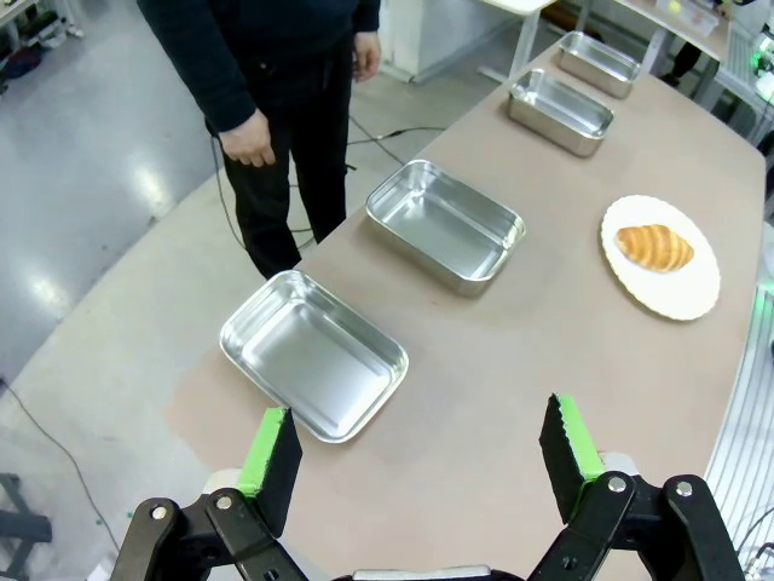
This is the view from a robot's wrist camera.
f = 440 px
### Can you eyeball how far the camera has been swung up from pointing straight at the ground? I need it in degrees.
29

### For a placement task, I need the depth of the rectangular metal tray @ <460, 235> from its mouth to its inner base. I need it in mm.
51

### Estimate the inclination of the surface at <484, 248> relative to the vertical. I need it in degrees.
88

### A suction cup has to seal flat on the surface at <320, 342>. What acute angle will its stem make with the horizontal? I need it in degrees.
89

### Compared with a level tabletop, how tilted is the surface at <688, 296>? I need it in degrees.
6

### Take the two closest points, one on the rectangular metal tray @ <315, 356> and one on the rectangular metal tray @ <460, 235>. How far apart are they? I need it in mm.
99

